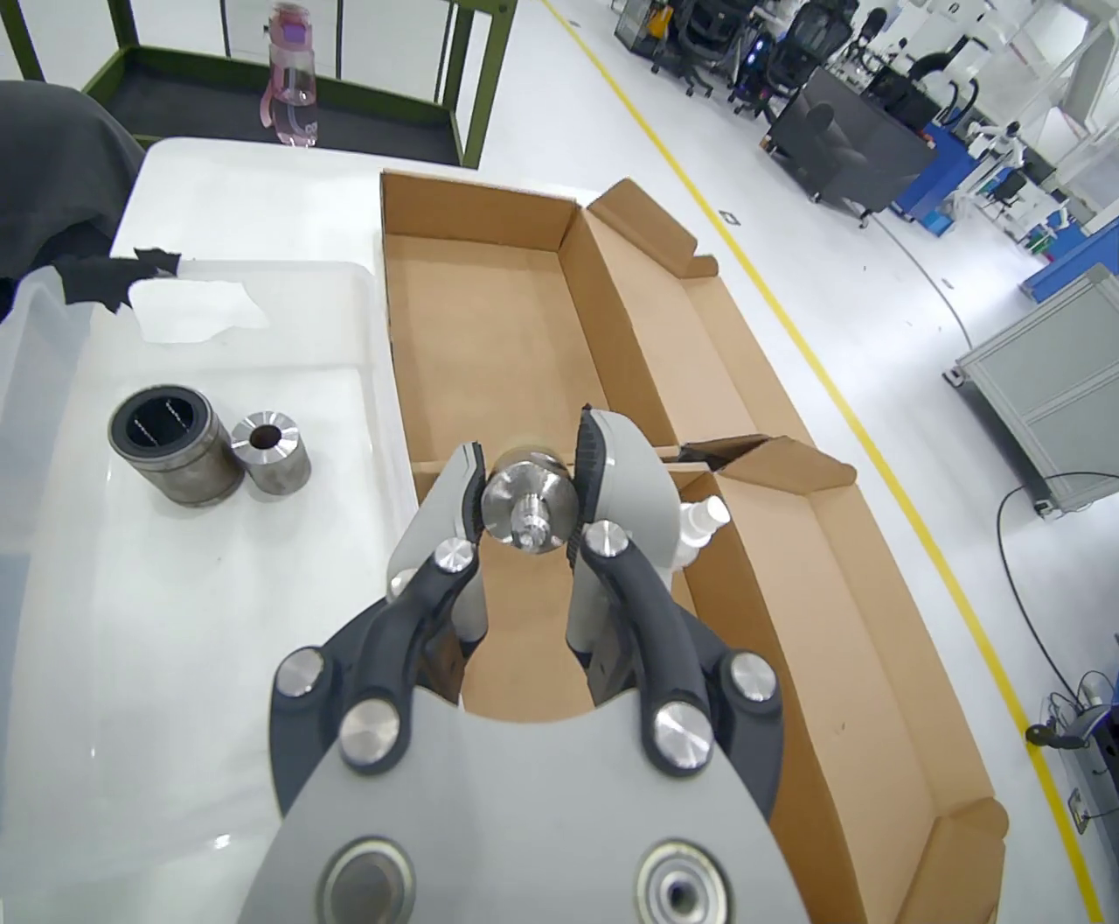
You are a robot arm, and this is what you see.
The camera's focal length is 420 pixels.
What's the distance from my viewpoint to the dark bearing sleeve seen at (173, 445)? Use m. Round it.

About 0.23 m

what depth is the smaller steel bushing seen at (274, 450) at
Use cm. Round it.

About 26 cm

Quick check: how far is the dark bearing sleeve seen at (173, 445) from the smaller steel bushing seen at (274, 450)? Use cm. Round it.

About 5 cm

